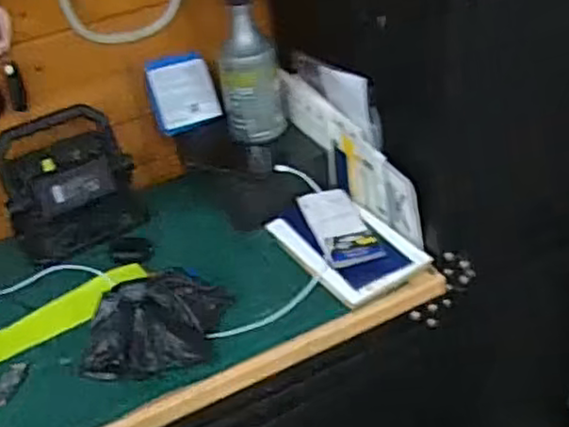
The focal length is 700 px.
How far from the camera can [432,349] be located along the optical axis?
4.051 ft

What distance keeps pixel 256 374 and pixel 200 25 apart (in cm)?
57.4

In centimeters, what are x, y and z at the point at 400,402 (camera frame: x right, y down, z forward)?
(20.9, 33.9, 124.5)

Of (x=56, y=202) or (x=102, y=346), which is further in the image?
(x=56, y=202)

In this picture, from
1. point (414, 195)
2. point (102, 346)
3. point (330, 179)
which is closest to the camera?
point (102, 346)

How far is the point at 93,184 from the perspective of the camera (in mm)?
1049

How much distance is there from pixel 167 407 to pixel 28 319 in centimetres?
24.3

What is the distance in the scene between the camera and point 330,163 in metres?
1.083

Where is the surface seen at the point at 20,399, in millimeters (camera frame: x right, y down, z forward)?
(-334, 235, 877)

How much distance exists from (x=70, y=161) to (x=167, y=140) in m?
0.202

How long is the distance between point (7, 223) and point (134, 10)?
38.5 cm

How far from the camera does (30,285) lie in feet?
3.348

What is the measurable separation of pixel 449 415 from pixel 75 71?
875 millimetres

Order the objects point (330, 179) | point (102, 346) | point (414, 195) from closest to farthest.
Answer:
point (102, 346), point (414, 195), point (330, 179)

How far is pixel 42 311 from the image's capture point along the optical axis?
964mm

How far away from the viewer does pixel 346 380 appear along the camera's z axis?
1.220 meters

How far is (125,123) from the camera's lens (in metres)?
1.168

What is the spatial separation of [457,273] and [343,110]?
293 mm

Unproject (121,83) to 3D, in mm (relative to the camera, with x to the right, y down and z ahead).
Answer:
(-265, -212, 1140)

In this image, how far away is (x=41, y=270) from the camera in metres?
1.031

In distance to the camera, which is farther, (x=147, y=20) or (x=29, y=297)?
(x=147, y=20)

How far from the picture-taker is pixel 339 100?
103.2 cm
